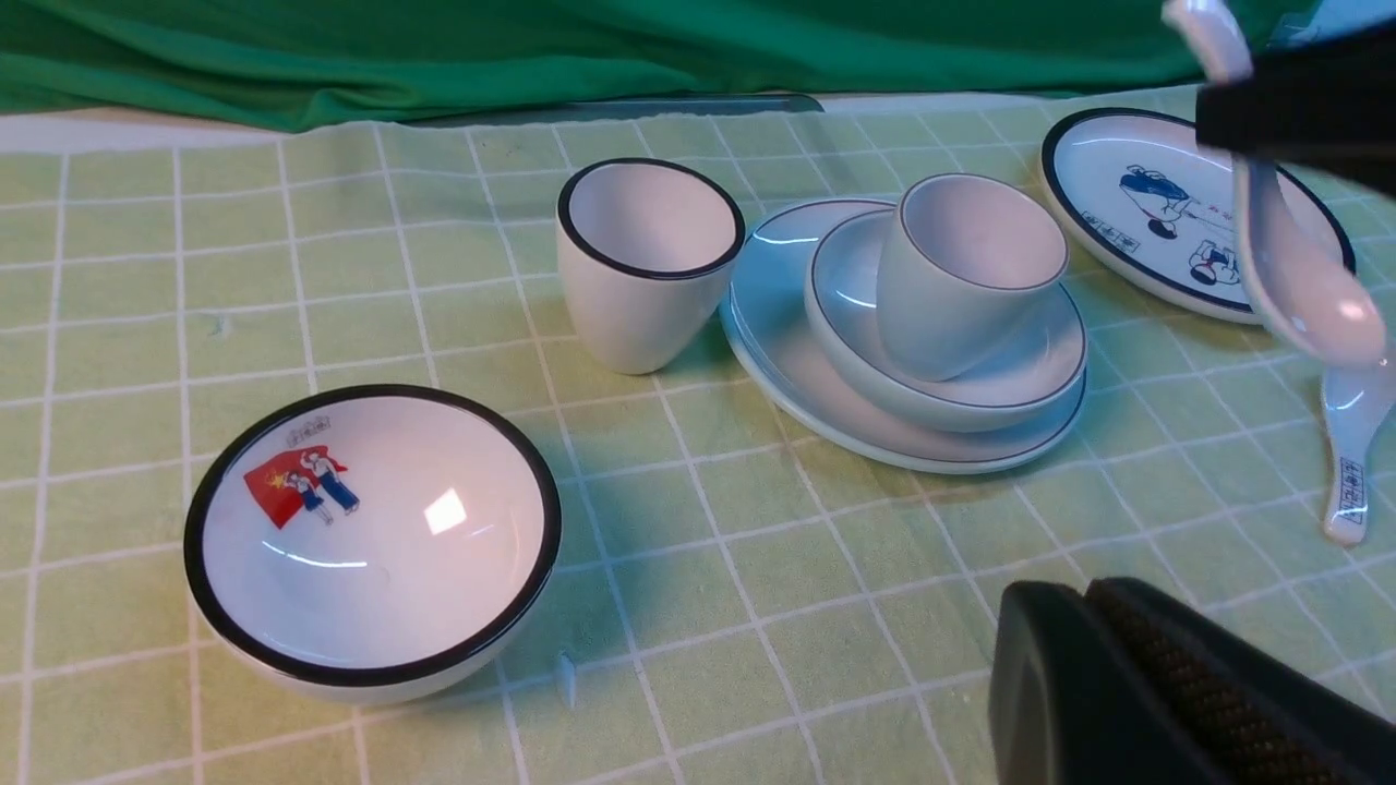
<question>Need the closer of the spoon at (1359,390) and the cup at (651,227) to the camera.</question>
<answer>the cup</answer>
<question>Between the handle at (1345,519) and the spoon at (1359,390), what's the distance? [mm]</question>
<answer>98 millimeters</answer>
<question>How much jaw opening does the cup at (651,227) require? [mm]</question>
<answer>71 millimeters</answer>
<question>Judging by the image, how wide do you think the bowl at (375,521) is? [mm]</question>
<answer>113 millimeters</answer>
<question>how far is it the bowl at (375,521) to the cup at (651,227)
[mm]</question>
<answer>172 millimeters</answer>
